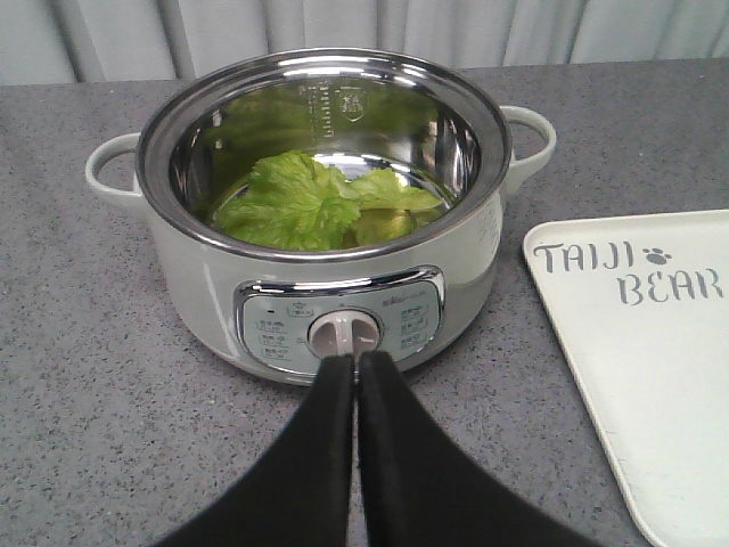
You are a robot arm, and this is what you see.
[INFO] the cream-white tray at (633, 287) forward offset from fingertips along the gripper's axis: 11.2in
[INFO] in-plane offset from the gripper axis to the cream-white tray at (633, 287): 8.7in to the right, 4.5in down
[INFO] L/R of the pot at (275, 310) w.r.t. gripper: Left
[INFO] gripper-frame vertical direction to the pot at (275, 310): Down
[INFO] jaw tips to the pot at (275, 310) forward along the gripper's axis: 6.5in
